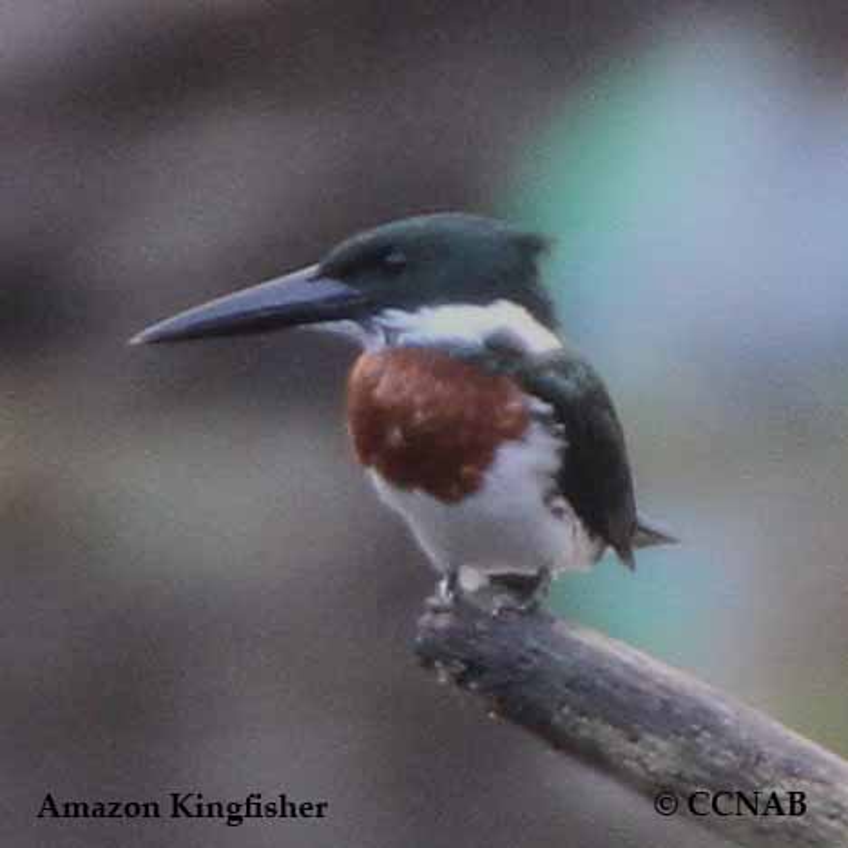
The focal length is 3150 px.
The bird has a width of 74mm.
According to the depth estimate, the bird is 922mm from the camera.
